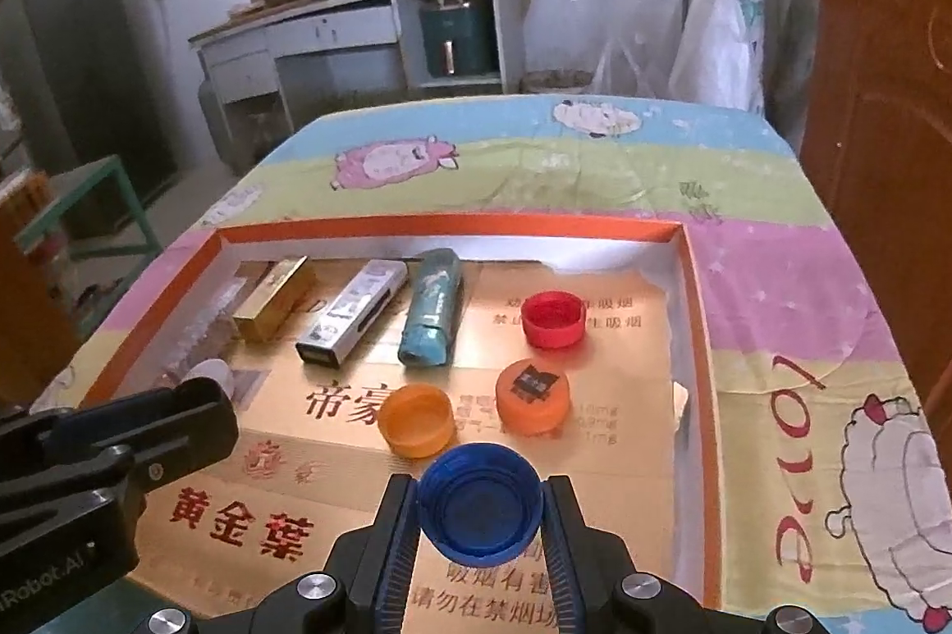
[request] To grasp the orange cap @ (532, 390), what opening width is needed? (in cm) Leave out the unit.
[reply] 2.9
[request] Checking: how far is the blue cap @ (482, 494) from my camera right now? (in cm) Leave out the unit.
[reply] 12.4
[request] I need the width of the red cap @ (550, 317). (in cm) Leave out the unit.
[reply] 3.0
